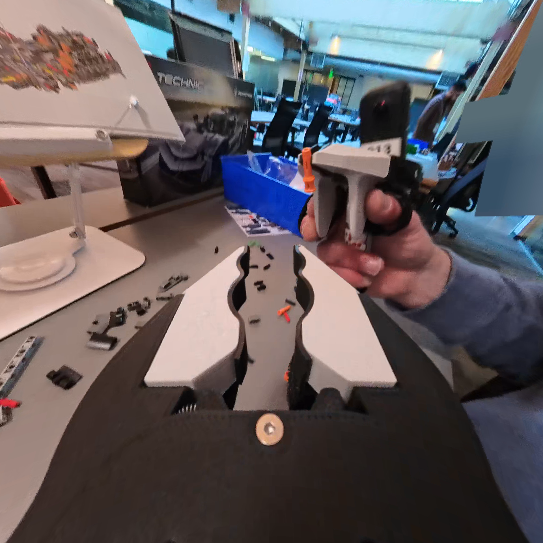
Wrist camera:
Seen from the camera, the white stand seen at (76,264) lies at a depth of 13 in.
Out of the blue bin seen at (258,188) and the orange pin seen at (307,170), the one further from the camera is the blue bin.
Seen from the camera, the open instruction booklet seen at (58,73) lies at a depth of 10 in.
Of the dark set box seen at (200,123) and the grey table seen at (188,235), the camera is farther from the dark set box.
